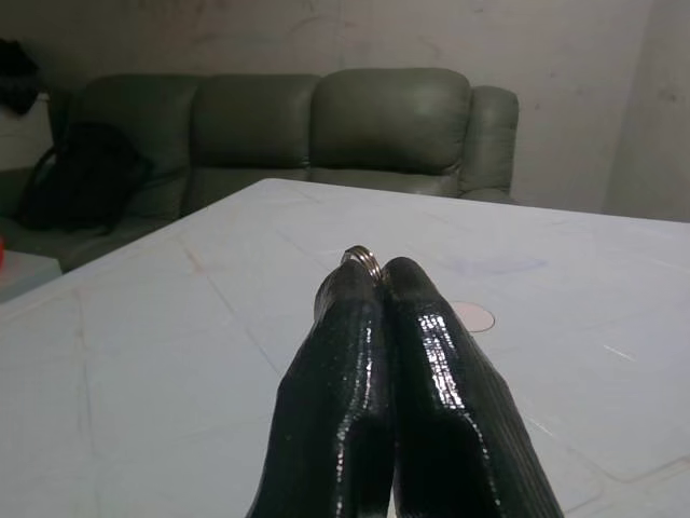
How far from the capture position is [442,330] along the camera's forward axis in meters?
0.068

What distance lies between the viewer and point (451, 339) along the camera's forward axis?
2.63 inches

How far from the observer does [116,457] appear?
0.235 m

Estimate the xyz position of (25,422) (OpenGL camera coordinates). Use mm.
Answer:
(-188, -100, -259)

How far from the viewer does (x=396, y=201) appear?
0.796m

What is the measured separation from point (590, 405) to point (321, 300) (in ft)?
0.839

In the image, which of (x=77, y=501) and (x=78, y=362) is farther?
(x=78, y=362)

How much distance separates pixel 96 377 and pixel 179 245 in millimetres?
243

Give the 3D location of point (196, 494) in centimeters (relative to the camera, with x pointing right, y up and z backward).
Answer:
(-7.1, -11.8, -21.3)

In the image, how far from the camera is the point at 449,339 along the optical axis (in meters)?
0.067

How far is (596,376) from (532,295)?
0.119m

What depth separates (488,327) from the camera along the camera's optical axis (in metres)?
0.357

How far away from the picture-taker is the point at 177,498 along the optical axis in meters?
0.211

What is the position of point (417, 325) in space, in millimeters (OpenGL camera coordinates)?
(12, -11, -70)

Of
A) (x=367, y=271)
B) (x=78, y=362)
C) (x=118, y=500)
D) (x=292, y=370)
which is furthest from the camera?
(x=78, y=362)

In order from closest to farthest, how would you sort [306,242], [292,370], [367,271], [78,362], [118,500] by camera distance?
[292,370] < [367,271] < [118,500] < [78,362] < [306,242]

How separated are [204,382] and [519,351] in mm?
226

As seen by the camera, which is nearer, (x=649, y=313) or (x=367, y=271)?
(x=367, y=271)

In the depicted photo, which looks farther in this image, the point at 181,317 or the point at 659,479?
the point at 181,317

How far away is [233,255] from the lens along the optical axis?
1.623 ft

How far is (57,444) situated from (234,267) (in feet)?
0.794

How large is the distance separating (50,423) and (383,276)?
26.3 cm

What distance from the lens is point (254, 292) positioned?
0.409 meters
